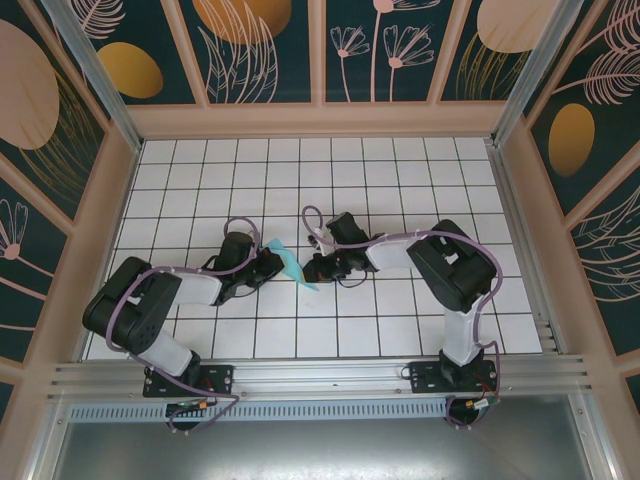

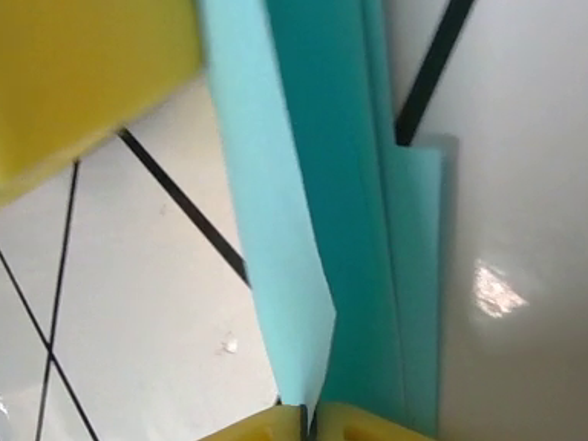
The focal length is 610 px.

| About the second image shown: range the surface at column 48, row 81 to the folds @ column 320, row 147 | 3.9 centimeters |
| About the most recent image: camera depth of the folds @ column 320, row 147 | 8.4 centimeters |
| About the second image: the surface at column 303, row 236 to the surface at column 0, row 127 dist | 4.4 centimeters |
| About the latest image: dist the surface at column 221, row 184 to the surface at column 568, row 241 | 7.0 centimeters |
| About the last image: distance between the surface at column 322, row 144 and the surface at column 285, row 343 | 3.6 centimeters |
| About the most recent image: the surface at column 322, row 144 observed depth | 8.4 centimeters |
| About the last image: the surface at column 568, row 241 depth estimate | 7.0 centimeters |
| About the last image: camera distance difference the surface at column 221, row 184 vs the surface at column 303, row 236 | 3.4 centimeters |
